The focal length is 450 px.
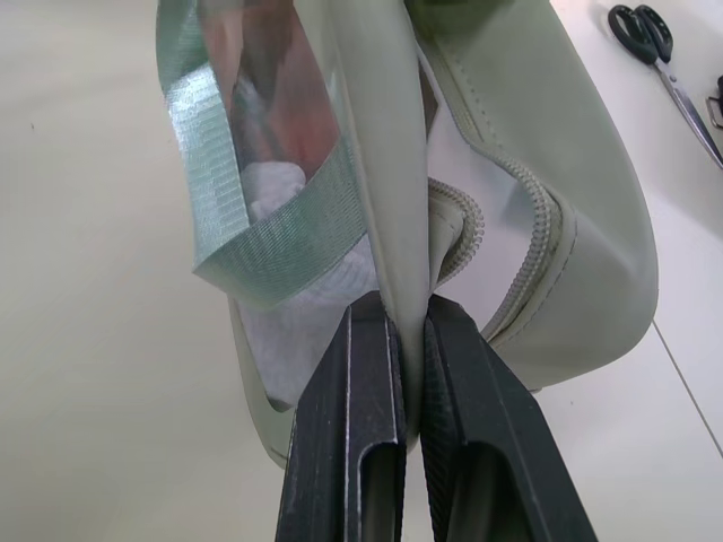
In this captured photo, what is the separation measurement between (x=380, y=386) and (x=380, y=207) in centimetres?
3.1

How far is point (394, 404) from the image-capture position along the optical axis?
62 millimetres

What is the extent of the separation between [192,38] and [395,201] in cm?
14.3

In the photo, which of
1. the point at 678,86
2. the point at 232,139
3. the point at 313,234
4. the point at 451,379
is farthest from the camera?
the point at 678,86

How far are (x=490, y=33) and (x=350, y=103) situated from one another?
0.065 m

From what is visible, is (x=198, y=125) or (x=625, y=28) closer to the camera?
(x=198, y=125)

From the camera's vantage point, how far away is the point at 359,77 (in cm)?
8.4

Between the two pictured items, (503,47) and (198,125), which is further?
(198,125)

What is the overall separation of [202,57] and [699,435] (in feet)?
1.030

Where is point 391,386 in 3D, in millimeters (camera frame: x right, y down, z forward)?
(5, 16, 64)

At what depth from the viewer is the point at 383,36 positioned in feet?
0.285

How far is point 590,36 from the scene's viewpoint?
0.385 m

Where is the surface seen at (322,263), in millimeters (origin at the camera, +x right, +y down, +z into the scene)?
(-9, -2, 122)

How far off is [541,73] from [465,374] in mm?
93

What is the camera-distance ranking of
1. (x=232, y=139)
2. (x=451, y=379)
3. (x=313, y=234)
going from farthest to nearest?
1. (x=232, y=139)
2. (x=313, y=234)
3. (x=451, y=379)

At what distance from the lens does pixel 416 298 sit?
0.076 metres

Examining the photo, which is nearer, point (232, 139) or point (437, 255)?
point (437, 255)

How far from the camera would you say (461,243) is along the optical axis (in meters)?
0.088

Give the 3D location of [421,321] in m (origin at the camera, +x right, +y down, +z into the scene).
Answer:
(0.011, 0.009, 0.076)

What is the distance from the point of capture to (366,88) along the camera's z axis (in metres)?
0.083

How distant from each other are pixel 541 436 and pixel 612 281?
53mm

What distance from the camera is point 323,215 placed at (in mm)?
110

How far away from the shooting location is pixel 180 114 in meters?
0.175
